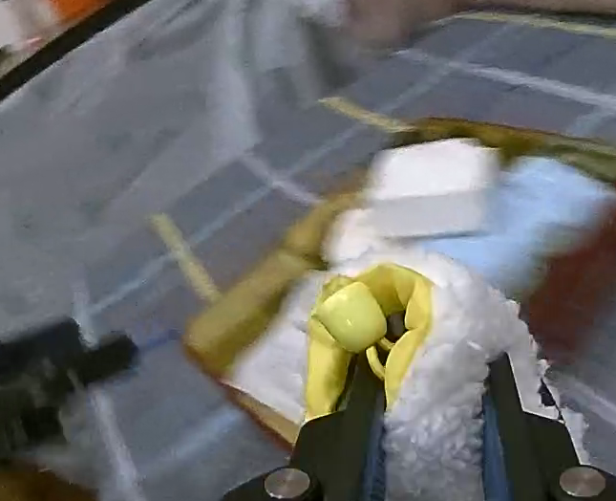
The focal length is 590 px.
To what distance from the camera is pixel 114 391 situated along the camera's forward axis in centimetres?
38.9

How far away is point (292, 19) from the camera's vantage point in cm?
95.8

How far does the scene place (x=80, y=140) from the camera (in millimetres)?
907

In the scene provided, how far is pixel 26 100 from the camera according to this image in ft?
2.78

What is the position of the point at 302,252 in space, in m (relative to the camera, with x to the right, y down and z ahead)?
(-0.004, 0.002, 0.371)

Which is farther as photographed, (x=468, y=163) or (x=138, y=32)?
(x=138, y=32)

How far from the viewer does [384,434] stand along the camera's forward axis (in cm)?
10.0

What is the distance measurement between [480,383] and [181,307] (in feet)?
1.18

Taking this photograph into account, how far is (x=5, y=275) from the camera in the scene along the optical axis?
906mm

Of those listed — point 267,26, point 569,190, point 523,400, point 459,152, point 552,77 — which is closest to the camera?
point 523,400

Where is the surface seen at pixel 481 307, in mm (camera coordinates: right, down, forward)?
(33, 11, 108)

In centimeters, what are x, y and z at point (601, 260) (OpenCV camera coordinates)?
(14.0, 0.6, 25.9)

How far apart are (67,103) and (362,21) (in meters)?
0.49

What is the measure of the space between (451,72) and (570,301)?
1.189ft

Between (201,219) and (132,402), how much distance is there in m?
0.20

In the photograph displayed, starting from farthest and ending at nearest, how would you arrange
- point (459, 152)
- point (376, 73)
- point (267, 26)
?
point (267, 26) → point (376, 73) → point (459, 152)

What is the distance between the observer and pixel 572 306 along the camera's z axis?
9.88 inches

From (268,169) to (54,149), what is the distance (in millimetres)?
519

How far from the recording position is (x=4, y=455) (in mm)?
168

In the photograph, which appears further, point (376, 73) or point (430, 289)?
point (376, 73)

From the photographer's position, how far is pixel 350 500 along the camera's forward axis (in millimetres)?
79

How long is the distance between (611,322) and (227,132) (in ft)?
2.65

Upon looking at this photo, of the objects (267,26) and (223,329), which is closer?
(223,329)
